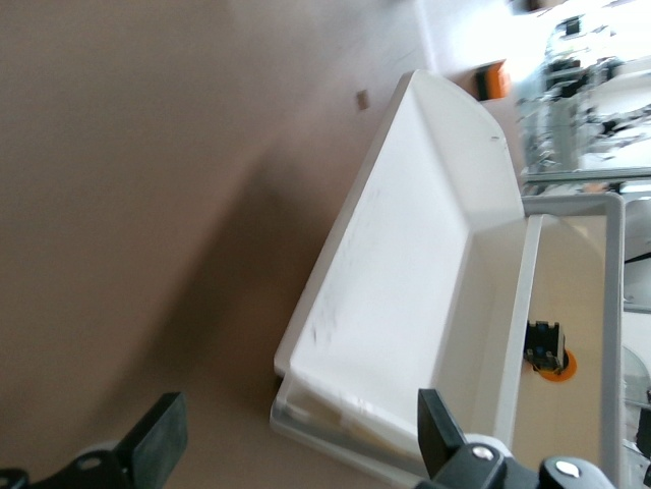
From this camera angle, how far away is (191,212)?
320 mm

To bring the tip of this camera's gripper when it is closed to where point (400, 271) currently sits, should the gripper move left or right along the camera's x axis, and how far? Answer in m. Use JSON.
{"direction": "right", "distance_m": 0.069}

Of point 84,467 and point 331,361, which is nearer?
point 84,467

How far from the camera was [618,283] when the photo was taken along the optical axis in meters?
0.316

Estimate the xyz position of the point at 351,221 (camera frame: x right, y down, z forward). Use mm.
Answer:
(15, -18, 257)

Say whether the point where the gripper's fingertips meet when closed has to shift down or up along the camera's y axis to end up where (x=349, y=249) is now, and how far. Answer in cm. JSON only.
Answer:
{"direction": "up", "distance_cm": 6.2}

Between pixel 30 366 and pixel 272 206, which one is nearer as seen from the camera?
pixel 30 366

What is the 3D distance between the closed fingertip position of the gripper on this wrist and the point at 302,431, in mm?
236

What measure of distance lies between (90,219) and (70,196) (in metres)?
0.018

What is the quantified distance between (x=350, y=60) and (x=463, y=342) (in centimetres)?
37.1

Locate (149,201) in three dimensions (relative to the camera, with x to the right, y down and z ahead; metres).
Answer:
(-0.133, -0.035, 0.291)

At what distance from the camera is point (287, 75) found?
1.348 feet

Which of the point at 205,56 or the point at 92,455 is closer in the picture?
the point at 92,455

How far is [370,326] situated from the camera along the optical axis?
0.289m

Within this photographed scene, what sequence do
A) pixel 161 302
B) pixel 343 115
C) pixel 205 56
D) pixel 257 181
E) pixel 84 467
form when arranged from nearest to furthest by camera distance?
pixel 84 467 → pixel 161 302 → pixel 205 56 → pixel 257 181 → pixel 343 115

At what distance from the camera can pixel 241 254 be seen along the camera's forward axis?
0.364 metres

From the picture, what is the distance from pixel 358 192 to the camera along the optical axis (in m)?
0.266

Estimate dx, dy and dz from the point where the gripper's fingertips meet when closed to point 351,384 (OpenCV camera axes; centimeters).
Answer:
(2.6, 3.1, 10.7)

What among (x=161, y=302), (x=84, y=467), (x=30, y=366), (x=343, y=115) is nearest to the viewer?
(x=84, y=467)

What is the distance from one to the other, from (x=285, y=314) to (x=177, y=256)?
141mm

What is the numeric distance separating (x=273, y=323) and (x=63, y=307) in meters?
0.193

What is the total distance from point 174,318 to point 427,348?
0.725ft

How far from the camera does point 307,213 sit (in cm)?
44.1

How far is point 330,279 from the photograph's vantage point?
0.794 feet

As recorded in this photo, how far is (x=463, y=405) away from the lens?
0.353 metres

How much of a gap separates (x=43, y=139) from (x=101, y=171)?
0.036 m

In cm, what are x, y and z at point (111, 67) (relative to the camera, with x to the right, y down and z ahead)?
(-14.9, -12.4, 26.8)
